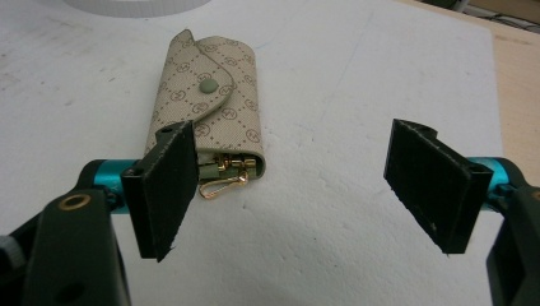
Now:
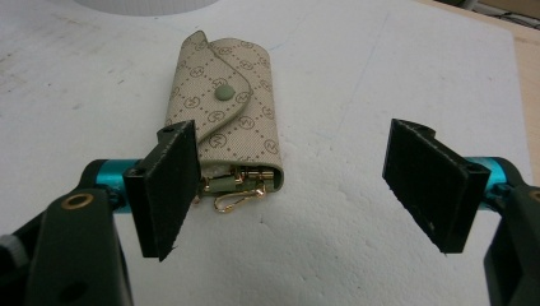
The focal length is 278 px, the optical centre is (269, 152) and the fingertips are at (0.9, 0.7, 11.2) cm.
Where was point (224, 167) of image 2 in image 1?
[208, 155]
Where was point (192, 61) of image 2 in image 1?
[179, 58]
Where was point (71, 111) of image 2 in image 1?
[64, 107]
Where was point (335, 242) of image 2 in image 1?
[314, 225]
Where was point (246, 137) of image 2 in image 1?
[229, 126]
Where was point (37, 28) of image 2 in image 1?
[31, 30]
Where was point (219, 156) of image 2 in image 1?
[203, 144]
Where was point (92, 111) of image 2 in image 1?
[83, 107]
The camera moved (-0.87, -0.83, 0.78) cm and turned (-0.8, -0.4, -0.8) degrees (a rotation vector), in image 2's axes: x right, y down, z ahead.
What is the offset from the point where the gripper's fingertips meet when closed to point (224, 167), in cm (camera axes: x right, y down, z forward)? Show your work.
Same point in image 1: (208, 155)
Lens distortion: small
Corrected for the turn = (208, 155) rotated by (0.8, 0.4, 0.8) degrees = (210, 150)
Shift in y = 150 - 167 = -17 px
Pixels from centre = 150 - 152 = -2 px
Depth = (focal length * move down - pixels from centre * move ahead) / shift = (278 * (-0.83) - (-2) * 0.78) / (-17) = (-230.74 - (-1.56)) / (-17) = -229.18 / (-17) = 13.5 cm
Right of the camera = (x - centre x) * depth / focal length = (224 - 269) * 13.5 / 278 = -2.2 cm
Down from the camera = (y - centre y) * depth / focal length = (167 - 152) * 13.5 / 278 = 0.7 cm
From the fingertips = (right, down, depth) - fingertips = (-2.2, 0.7, 13.5) - (0.9, 0.7, 11.2) = (-3.1, 0.0, 2.3) cm
Would closing now pinch that exact spot? no
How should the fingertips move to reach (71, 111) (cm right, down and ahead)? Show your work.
Same point in image 1: (64, 107)
Lens distortion: small
Corrected for the turn = (64, 107) rotated by (0.8, 0.4, 0.8) degrees = (67, 100)
Shift in y = 100 - 111 = -11 px
Pixels from centre = 100 - 152 = -52 px
Depth = (focal length * move down - pixels from centre * move ahead) / shift = (278 * (-0.83) - (-52) * 0.78) / (-11) = (-230.74 - (-40.56)) / (-11) = -190.18 / (-11) = 17.3 cm
Right of the camera = (x - centre x) * depth / focal length = (71 - 269) * 17.3 / 278 = -12.3 cm
Down from the camera = (y - centre y) * depth / focal length = (111 - 152) * 17.3 / 278 = -2.6 cm
From the fingertips = (right, down, depth) - fingertips = (-12.3, -2.6, 17.3) - (0.9, 0.7, 11.2) = (-13.2, -3.3, 6.1) cm
Would closing now pinch that exact spot? no
